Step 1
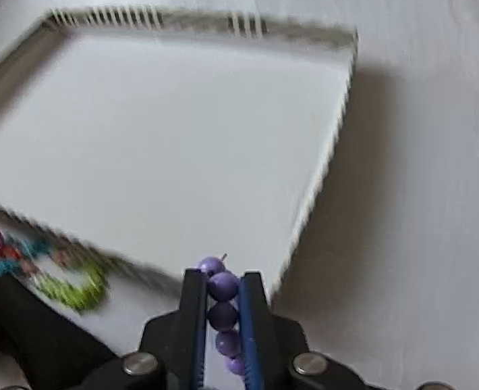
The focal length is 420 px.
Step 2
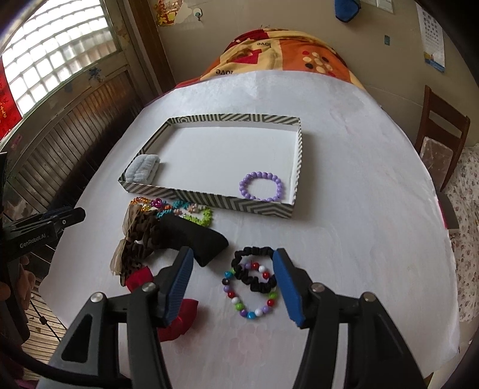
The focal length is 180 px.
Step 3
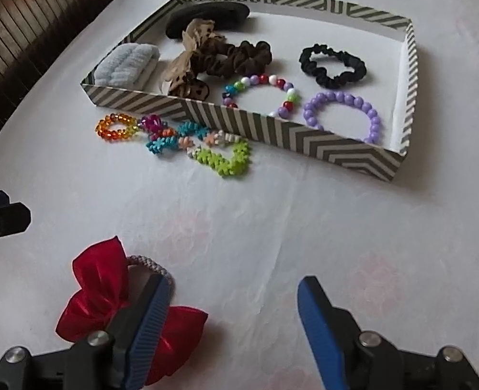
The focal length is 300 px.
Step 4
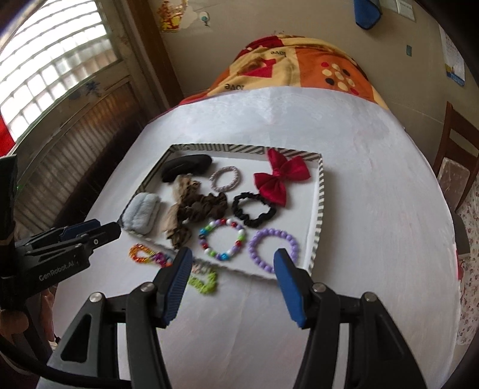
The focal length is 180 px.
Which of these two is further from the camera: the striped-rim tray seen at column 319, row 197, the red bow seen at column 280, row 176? The red bow.
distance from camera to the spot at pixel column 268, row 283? 22.2 cm.
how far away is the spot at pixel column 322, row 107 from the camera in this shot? 34.6 cm.
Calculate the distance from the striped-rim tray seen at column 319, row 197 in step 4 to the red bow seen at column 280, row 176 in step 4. 7.5 cm.
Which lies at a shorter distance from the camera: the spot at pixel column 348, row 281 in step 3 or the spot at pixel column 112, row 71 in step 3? The spot at pixel column 348, row 281 in step 3.
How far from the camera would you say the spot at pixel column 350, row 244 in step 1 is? 24.4 cm.
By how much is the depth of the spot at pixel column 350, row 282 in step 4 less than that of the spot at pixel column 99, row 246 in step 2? 8.4 cm.
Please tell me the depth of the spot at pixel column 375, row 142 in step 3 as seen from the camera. 22.2 cm.
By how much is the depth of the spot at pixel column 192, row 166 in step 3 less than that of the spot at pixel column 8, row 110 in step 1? 11.5 cm.
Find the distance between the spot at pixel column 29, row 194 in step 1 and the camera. 29.7 cm.
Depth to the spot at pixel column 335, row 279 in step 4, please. 20.3 cm.
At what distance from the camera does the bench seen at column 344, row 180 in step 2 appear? 27.2 cm.
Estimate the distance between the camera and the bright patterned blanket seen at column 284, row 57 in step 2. 45.1 cm.
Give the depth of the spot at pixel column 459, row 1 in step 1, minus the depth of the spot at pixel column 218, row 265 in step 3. 12.6 cm.
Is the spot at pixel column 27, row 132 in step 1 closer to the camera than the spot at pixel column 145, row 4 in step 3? Yes.
